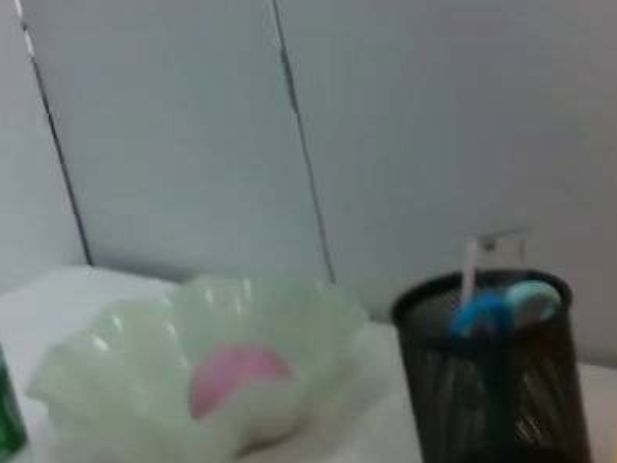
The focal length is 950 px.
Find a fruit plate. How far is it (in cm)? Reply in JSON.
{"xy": [126, 362], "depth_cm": 66.4}
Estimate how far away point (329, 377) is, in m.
0.57
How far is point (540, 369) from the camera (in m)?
0.41
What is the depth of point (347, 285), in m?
0.74
